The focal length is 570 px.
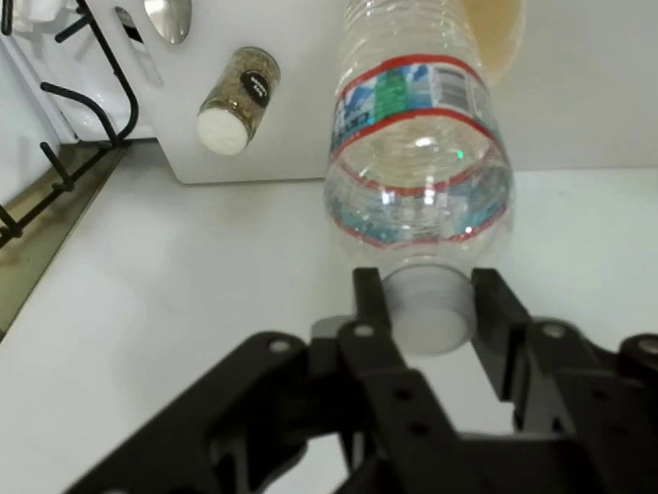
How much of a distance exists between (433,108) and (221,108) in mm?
242

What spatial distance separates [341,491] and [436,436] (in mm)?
16

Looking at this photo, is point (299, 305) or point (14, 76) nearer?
point (299, 305)

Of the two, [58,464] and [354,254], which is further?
[58,464]

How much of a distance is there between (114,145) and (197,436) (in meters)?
0.472

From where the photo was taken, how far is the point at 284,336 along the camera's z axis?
0.121 metres

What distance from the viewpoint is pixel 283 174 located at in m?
0.551

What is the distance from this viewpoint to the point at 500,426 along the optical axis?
13.63 inches

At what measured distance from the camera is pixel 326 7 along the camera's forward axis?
1.374ft

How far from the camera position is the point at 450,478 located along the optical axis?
7.6cm

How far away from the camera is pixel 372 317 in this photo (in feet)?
0.441

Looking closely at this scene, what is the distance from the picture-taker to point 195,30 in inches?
17.89

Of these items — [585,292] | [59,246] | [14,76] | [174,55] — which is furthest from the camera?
[59,246]

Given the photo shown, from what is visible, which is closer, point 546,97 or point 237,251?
point 546,97

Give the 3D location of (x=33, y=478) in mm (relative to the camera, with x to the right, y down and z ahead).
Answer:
(-207, 163, 398)

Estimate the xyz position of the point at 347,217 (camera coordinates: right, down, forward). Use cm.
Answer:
(0.6, -1.0, 18.7)

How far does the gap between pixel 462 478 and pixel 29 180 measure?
0.581m

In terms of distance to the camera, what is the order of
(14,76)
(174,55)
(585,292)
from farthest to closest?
(14,76)
(174,55)
(585,292)

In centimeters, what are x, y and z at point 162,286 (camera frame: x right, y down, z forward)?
(-14.6, 3.4, 49.8)

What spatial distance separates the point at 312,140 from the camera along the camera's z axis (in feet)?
1.684

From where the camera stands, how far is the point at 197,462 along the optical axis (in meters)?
0.087

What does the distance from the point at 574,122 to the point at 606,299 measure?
0.468 feet

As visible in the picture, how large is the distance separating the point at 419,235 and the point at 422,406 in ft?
0.287
